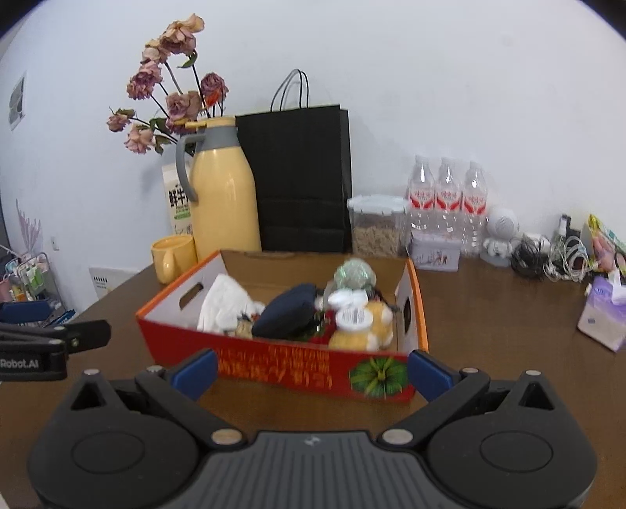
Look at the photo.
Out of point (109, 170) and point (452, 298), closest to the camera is point (452, 298).
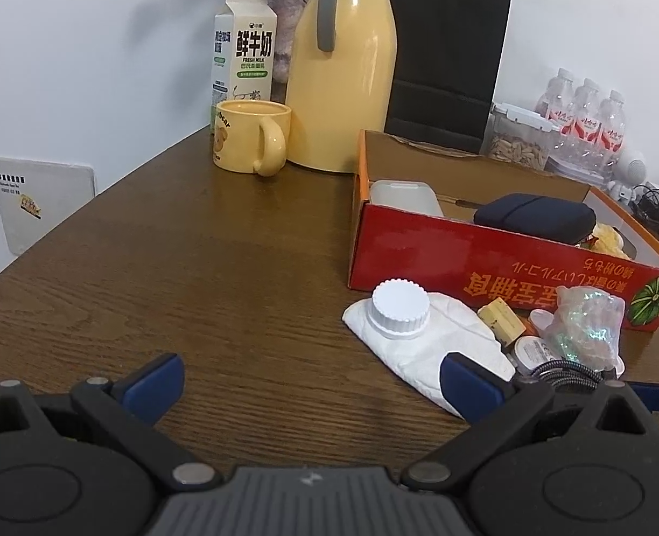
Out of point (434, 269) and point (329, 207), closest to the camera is point (434, 269).
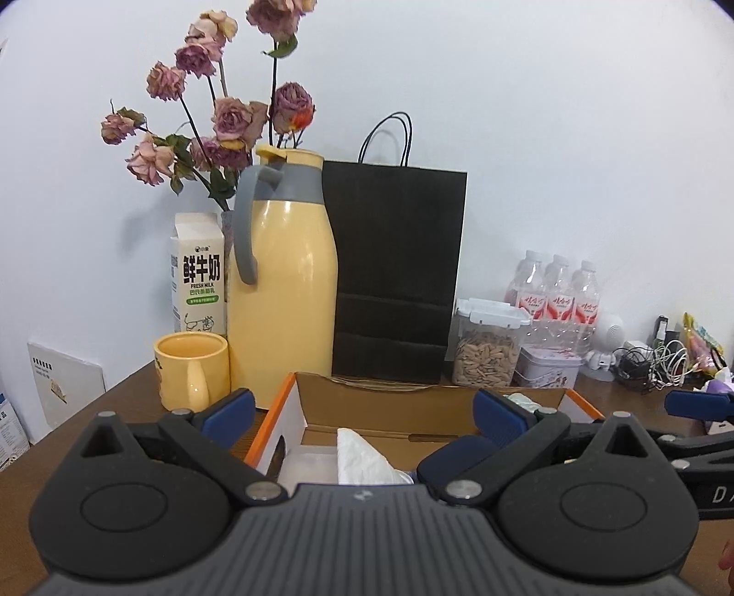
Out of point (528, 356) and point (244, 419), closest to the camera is point (244, 419).
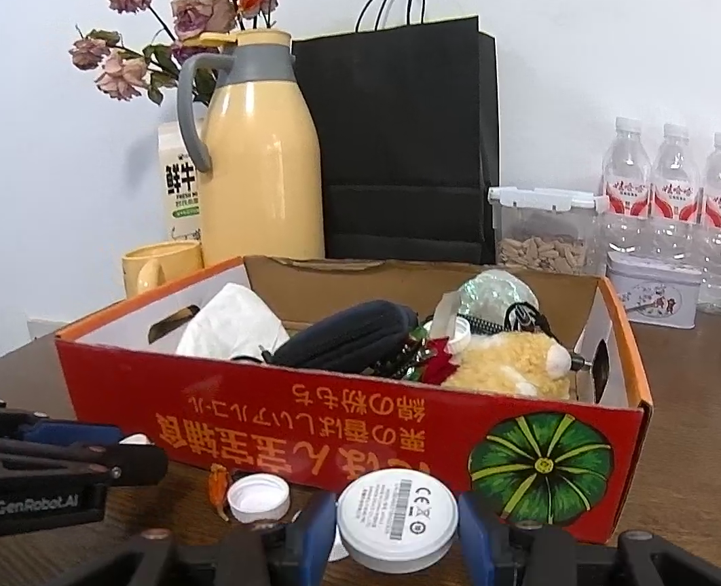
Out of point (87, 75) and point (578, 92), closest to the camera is point (578, 92).
